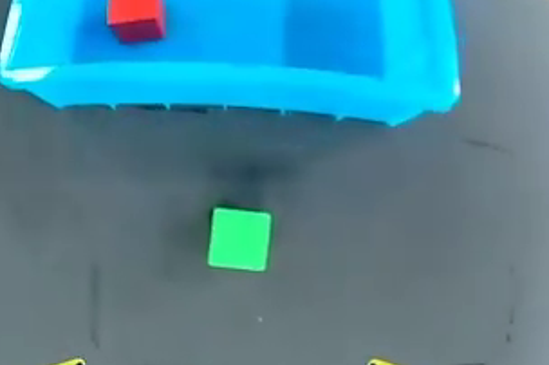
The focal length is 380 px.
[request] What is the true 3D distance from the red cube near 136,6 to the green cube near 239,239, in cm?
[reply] About 14.5 centimeters.
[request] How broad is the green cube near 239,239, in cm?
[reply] That'd be about 3.1 centimeters.
